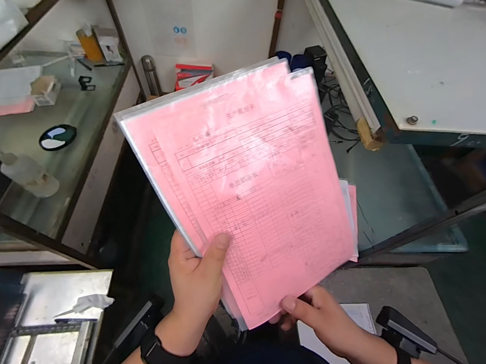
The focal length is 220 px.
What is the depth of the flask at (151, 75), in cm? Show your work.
Edge pixels: (145, 55), (157, 96)
Physical size ≈ 22.9 cm
Size in the image = sqrt((157 - 145)^2 + (96 - 55)^2) = 43 px
Depth = focal length * physical size / size in the image = 220 * 22.9 / 43 = 117.2 cm
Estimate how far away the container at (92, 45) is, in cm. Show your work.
Edge pixels: (82, 29), (97, 62)
Physical size ≈ 16.8 cm
Size in the image = sqrt((97 - 82)^2 + (62 - 29)^2) = 36 px
Depth = focal length * physical size / size in the image = 220 * 16.8 / 36 = 102.7 cm
